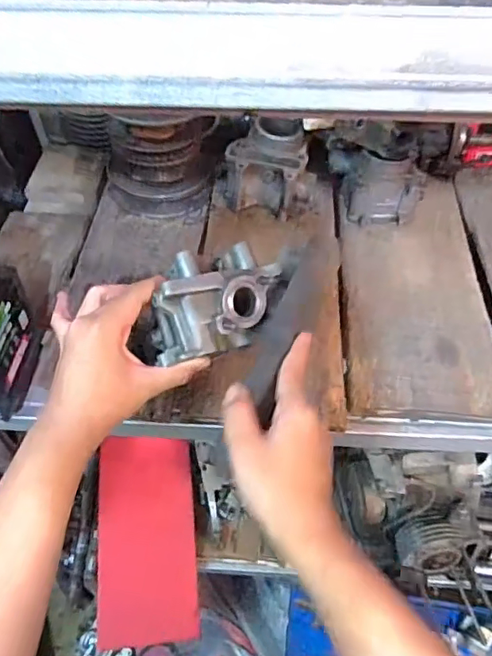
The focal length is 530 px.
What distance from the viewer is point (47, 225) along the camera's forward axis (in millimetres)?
694

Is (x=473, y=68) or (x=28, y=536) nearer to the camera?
(x=473, y=68)

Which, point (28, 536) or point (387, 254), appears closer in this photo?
point (28, 536)

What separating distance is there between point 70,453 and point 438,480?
2.230 ft

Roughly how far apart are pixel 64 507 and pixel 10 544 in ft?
0.145

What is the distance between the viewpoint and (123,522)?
38.27 inches

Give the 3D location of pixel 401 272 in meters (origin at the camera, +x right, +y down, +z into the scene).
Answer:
(0.194, -0.069, 0.665)

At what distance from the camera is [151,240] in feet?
2.288

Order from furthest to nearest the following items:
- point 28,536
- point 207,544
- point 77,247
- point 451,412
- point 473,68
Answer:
point 207,544 → point 77,247 → point 451,412 → point 28,536 → point 473,68

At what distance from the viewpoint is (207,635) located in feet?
3.672

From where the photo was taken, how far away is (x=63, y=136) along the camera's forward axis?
77.8 centimetres

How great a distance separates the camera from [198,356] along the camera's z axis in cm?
44.7

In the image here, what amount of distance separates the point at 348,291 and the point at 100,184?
0.376 m

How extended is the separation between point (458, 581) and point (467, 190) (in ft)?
2.020

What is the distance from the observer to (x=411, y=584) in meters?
0.856

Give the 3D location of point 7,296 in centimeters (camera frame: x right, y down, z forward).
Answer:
(-22.2, -2.9, 50.1)

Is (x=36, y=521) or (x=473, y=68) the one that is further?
(x=36, y=521)

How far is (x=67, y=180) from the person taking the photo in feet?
2.476

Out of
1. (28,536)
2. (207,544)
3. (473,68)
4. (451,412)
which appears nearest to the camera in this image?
(473,68)

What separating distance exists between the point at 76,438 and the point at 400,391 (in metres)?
0.323

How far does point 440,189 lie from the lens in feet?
2.566

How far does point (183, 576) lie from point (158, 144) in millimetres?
729

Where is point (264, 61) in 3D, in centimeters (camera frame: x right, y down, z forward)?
(0.8, -11.6, 23.6)
